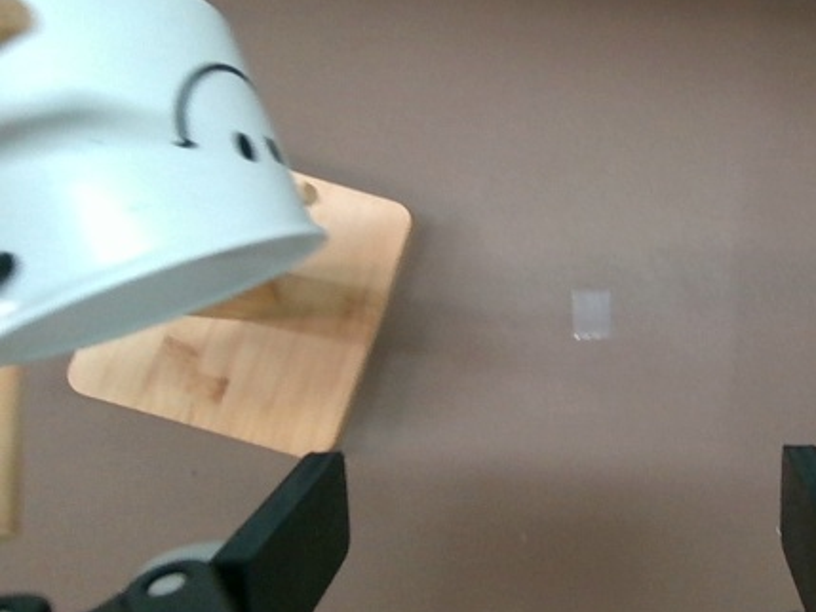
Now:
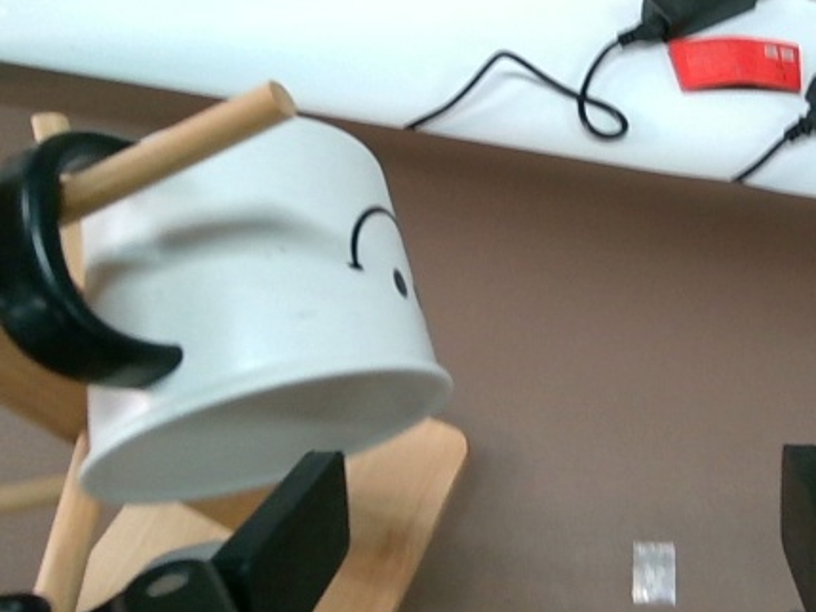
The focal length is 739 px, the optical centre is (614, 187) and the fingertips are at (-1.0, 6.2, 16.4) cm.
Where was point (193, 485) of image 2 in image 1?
[108, 331]
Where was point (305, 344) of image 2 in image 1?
[145, 236]
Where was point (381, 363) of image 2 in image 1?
[235, 241]
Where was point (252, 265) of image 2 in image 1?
[67, 161]
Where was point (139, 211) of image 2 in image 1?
out of view
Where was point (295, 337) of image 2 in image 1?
[133, 230]
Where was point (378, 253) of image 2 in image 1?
[215, 119]
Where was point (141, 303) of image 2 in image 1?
out of view
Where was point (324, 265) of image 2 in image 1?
[149, 149]
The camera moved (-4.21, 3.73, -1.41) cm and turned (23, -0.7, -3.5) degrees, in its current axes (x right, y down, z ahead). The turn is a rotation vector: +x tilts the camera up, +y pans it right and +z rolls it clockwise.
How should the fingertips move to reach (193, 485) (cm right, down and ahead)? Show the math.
Match in image 1: (108, 331)
Lens distortion: small
Without the rotation = (108, 331) rotated by (-23, 0.7, 3.5) degrees = (17, 643)
Parallax in x = 17 - 193 = -176 px
Pixels from centre = 17 - 614 = -597 px
Depth = (focal length * move right - pixels from centre * move ahead) / parallax = (739 * (-4.21) - (-597) * (-1.41)) / (-176) = (-3111.19 - 841.77) / (-176) = -3952.96 / (-176) = 22.5 cm
Right of the camera ≈ -13.0 cm
Down from the camera ≈ 9.2 cm
Offset = (right, down, depth) - fingertips = (-13.0, 9.2, 22.5) - (-1.0, 6.2, 16.4) = (-12.0, 3.0, 6.1) cm
Between the fingers? no
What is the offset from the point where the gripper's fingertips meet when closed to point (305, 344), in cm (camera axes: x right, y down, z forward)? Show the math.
Match in image 1: (145, 236)
Lens distortion: small
Without the rotation = (145, 236) rotated by (-23, 0.7, 3.5) degrees = (96, 525)
Parallax in x = 96 - 305 = -209 px
Pixels from centre = 96 - 614 = -518 px
Depth = (focal length * move right - pixels from centre * move ahead) / parallax = (739 * (-4.21) - (-518) * (-1.41)) / (-209) = (-3111.19 - 730.38) / (-209) = -3841.57 / (-209) = 18.4 cm
Right of the camera = (x - centre x) * depth / focal length = (305 - 614) * 18.4 / 739 = -7.7 cm
Down from the camera = (y - centre y) * depth / focal length = (344 - 187) * 18.4 / 739 = 3.9 cm
Offset = (right, down, depth) - fingertips = (-7.7, 3.9, 18.4) - (-1.0, 6.2, 16.4) = (-6.7, -2.3, 2.0) cm
Between the fingers? no
